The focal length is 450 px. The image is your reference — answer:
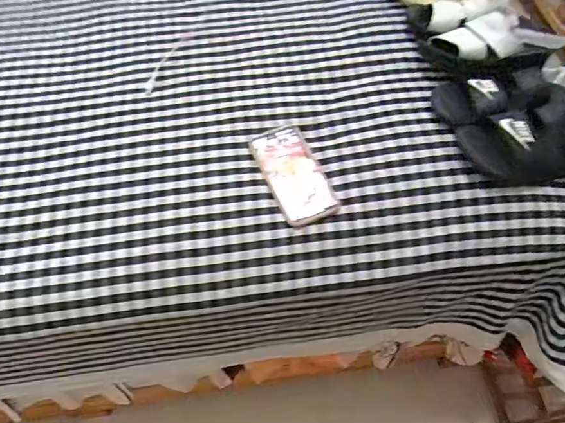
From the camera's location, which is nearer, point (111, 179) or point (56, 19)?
point (111, 179)

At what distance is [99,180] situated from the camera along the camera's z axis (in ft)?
2.194

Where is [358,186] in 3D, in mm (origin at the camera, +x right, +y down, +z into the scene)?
(112, -37, 654)

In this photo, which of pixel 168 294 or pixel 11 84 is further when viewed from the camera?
pixel 11 84

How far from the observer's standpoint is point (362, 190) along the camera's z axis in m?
0.651

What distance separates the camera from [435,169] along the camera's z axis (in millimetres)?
666

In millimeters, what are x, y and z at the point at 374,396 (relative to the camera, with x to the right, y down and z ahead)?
(241, 482, 1161)

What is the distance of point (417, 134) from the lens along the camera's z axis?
682 millimetres

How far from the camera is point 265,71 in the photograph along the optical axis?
77.1 cm

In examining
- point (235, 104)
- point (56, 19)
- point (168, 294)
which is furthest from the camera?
point (56, 19)

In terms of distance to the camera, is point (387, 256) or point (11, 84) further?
point (11, 84)

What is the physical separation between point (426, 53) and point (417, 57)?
1.5cm

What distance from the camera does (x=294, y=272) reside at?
625 millimetres

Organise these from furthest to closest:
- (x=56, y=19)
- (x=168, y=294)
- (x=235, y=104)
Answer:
(x=56, y=19) → (x=235, y=104) → (x=168, y=294)

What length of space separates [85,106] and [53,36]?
0.229m

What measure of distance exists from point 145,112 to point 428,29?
500mm

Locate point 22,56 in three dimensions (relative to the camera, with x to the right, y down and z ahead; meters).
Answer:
(-0.486, -0.290, 0.832)

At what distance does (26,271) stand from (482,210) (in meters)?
0.649

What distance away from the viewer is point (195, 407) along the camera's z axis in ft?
3.636

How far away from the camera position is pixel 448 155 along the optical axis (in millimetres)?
665

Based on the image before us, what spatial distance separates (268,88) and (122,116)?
247mm

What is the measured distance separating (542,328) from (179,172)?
0.683m

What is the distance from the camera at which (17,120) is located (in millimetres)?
740
